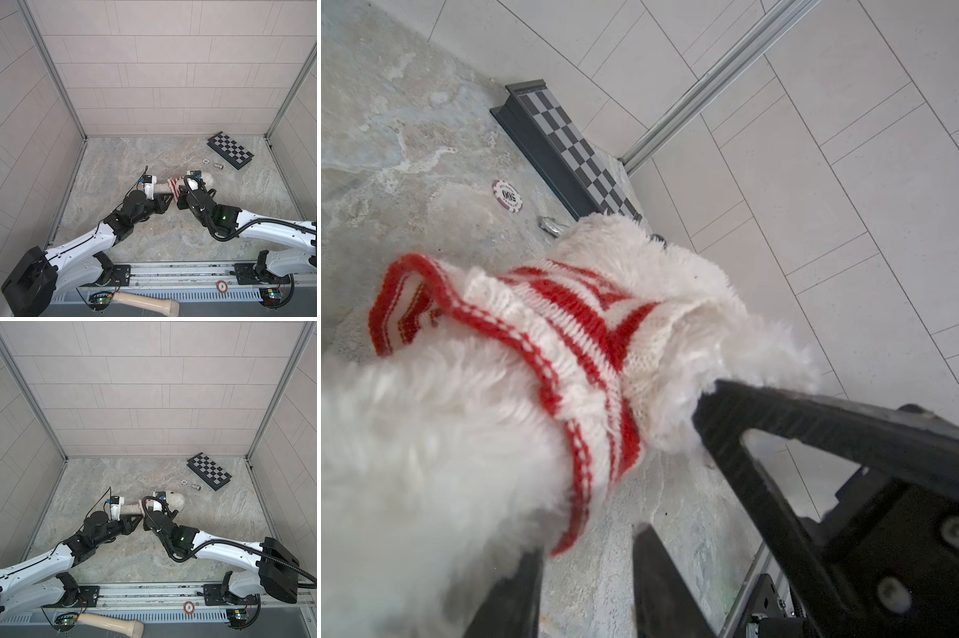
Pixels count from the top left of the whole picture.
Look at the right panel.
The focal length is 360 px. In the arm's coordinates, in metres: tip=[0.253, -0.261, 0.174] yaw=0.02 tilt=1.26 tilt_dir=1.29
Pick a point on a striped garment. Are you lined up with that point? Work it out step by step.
Striped garment: pixel (575, 315)
Spot straight below the gripper: (363, 599)
Gap right in the picture ~ -0.022 m, after correcting for the viewing angle (in raw pixels, the point is right of the landing spot)
Gap up in the picture ~ 0.050 m
Picture right, in the arm's axes = (cos(yaw), sin(yaw)) = (cos(0.02), sin(0.02)) = (1.000, 0.020)
Picture up, in the arm's axes = (-sin(yaw), cos(yaw)) = (-0.020, 1.000)
Move = gap right * picture right + gap up * picture up = -0.022 * (1.000, 0.020) + 0.050 * (-0.020, 1.000) = (-0.023, 0.050) m
New position = tip + move = (0.253, -0.261) + (-0.023, 0.050) = (0.230, -0.211) m
Distance to move = sqrt((-0.023)**2 + 0.050**2) = 0.055 m
Lined up (within 0.02 m)? 0.055 >= 0.02, so no
